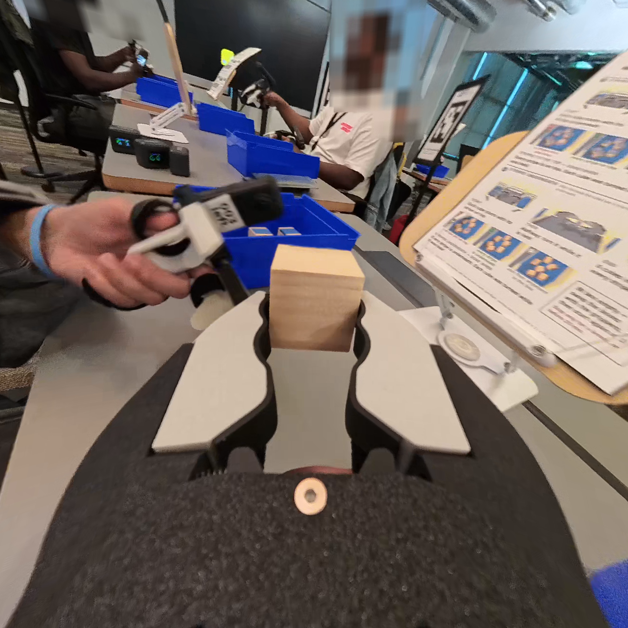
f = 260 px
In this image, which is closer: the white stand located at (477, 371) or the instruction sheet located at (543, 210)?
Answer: Going with the instruction sheet.
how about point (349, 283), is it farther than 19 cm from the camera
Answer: no
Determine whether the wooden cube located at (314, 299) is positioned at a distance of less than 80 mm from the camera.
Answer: no
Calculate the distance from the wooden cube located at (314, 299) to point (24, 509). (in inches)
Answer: Somewhere around 10.5 in.
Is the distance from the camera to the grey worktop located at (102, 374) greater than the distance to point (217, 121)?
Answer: no
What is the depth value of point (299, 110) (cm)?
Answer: About 394.4 cm.
